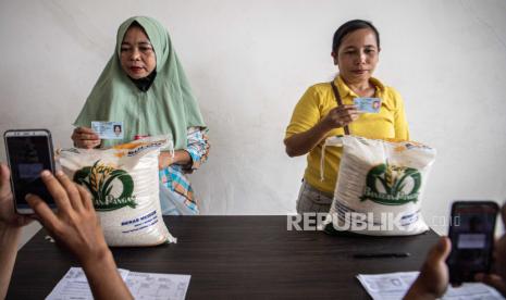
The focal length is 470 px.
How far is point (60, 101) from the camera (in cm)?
179.4
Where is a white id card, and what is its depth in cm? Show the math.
Location: (108, 129)
Edge pixels: (91, 126), (122, 132)
Size in pixels = sqrt((122 - 91)^2 + (132 - 126)^2) = 32 px
Actual size: about 8.9 cm
Distance = focal length * actual size / size in pixels = 470 * 8.9 / 32 = 130.7 cm
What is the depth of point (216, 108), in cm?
181.8
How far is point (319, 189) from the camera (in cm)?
146.5
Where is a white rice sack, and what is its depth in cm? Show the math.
Location: (123, 189)
Edge pixels: (99, 149), (156, 244)
Size in pixels = sqrt((156 - 99)^2 + (244 - 149)^2) = 111 px
Actual size: about 26.7 cm
Distance = focal length * actual size / size in pixels = 470 * 26.7 / 111 = 113.1 cm
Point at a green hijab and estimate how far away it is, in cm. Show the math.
Location: (149, 103)
Edge pixels: (139, 135), (153, 20)
Size in pixels = sqrt((153 - 139)^2 + (135 - 20)^2) = 116 px
Actual size: about 37.8 cm
Distance = focal length * actual size / size in pixels = 470 * 37.8 / 116 = 153.2 cm
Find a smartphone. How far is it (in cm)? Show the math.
Location: (28, 165)
Edge pixels: (27, 129), (31, 213)
Size in pixels = sqrt((31 - 27)^2 + (213 - 129)^2) = 84 px
Actual size: about 15.6 cm
Distance = focal length * actual size / size in pixels = 470 * 15.6 / 84 = 87.3 cm
